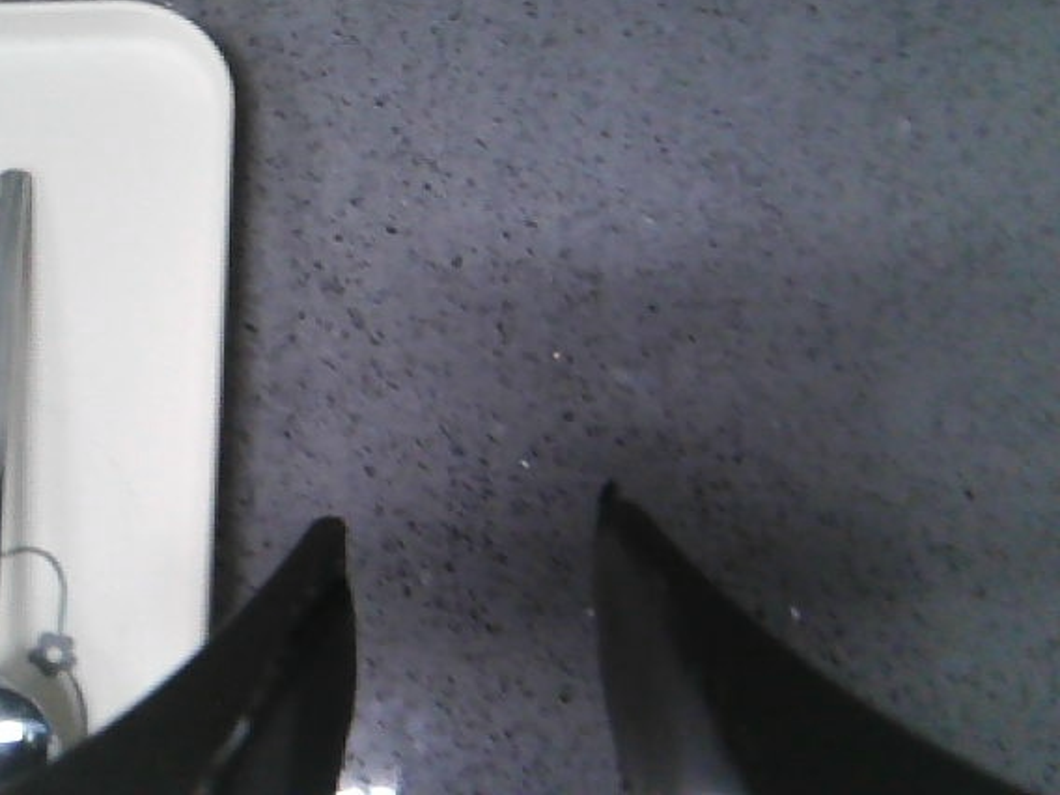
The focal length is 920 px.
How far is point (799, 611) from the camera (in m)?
0.242
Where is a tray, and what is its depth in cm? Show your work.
Position in the image: (99, 96)
Edge pixels: (48, 4), (48, 700)
Span in pixels = 700 − 4 = 696 px
Physical span ≈ 19.3 cm
Depth = focal length × physical span ÷ span in pixels = 920 × 19.3 ÷ 696 = 25.5 cm
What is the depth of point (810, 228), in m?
0.273
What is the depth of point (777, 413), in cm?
25.7
